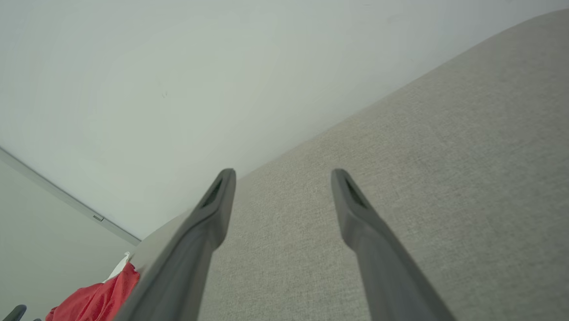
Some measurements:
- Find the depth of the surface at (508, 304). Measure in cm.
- 14.2 cm
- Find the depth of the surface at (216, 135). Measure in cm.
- 70.1 cm
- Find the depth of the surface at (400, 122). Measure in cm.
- 32.7 cm
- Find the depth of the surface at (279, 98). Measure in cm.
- 62.3 cm
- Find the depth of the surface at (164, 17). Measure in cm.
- 54.1 cm
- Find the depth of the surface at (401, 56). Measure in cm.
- 54.5 cm
